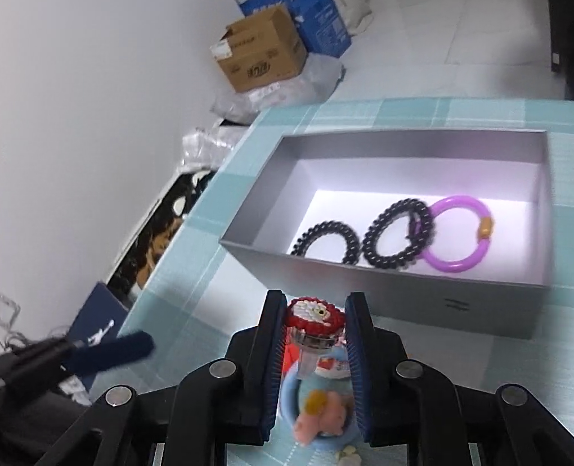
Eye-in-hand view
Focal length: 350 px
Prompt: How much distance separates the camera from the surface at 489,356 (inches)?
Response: Approximately 6.0 inches

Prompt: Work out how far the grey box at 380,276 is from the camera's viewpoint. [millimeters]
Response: Approximately 150 millimeters

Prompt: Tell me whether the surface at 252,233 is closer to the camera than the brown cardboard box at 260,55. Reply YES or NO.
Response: YES

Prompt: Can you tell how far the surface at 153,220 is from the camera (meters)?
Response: Approximately 1.088 meters

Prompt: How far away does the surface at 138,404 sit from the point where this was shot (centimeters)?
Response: Approximately 7.0 centimeters

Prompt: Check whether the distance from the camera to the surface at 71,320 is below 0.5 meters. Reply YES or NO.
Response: NO

